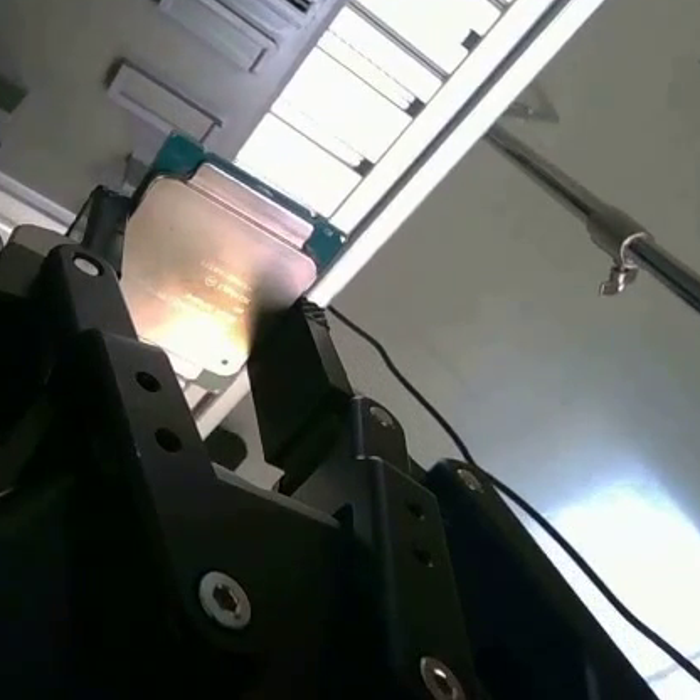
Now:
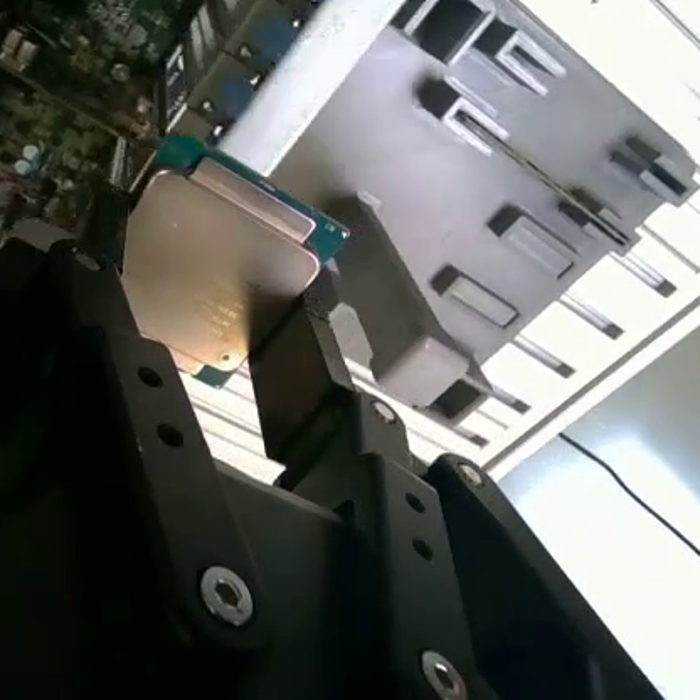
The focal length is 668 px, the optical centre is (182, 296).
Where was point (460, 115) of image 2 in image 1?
out of view
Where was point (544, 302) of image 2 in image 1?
[252, 112]
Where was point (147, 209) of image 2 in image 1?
moved
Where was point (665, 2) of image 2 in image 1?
out of view
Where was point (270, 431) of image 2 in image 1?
on the gripper
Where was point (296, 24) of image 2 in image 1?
out of view
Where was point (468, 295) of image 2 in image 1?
[143, 93]
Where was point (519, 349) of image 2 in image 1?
hidden
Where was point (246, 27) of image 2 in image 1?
out of view
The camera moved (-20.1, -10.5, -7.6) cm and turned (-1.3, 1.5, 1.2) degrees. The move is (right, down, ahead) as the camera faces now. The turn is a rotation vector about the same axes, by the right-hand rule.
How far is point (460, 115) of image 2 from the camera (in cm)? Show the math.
In image 1: out of view, so can't triangulate
Estimated depth ~ 32.7 cm
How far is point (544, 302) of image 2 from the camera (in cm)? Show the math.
In image 1: (252, 112)
Lens distortion: small
Corrected for the turn = (252, 112) rotated by (1.3, -1.5, -1.2) degrees = (231, 95)
Disparity in x = 231 - 544 = -313 px
Pixels from centre = 231 - 182 = 49 px
Depth = (focal length * move right - pixels from centre * move ahead) / disparity = (668 * (-20.1) - 49 * (-7.6)) / (-313) = (-13426.8 - (-372.4)) / (-313) = -13054.4 / (-313) = 41.7 cm
